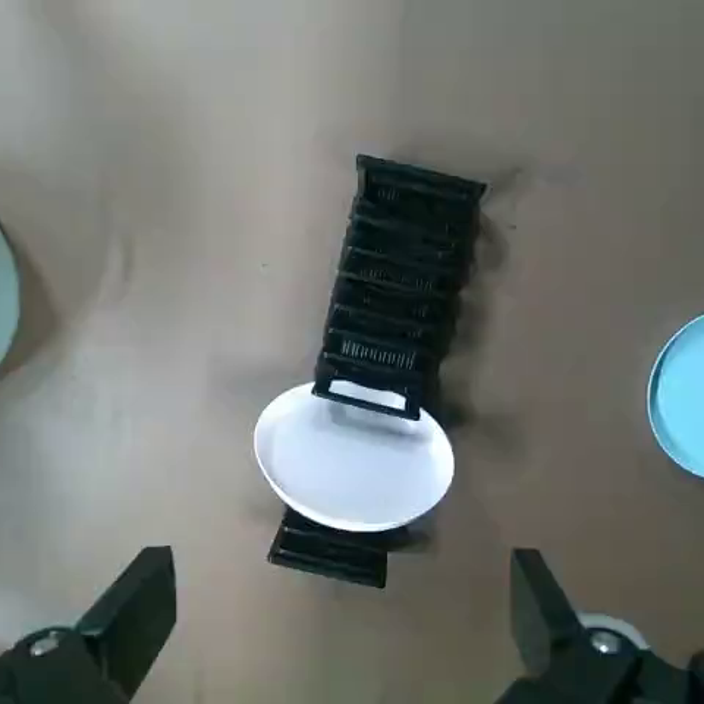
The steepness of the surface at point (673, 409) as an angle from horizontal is 1 deg.
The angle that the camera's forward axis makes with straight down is 8 deg.
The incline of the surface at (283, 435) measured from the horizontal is 66 deg.
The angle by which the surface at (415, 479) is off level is 75 deg.
